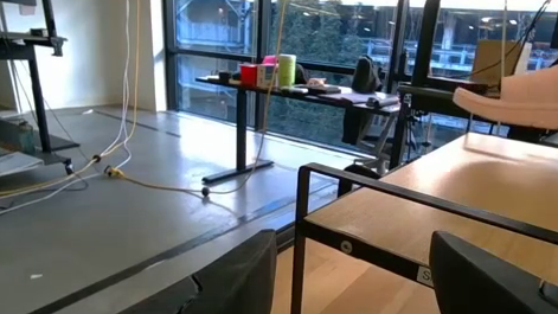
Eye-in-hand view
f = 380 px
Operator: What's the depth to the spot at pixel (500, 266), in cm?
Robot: 7.5 cm.
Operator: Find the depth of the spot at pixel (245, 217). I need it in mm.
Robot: 2487 mm.
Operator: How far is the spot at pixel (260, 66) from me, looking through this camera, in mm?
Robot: 2530 mm.
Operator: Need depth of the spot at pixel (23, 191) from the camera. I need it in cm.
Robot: 268.9 cm.
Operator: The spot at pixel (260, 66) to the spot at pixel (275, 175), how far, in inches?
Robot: 40.5 in.
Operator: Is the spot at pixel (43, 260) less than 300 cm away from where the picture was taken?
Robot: Yes.
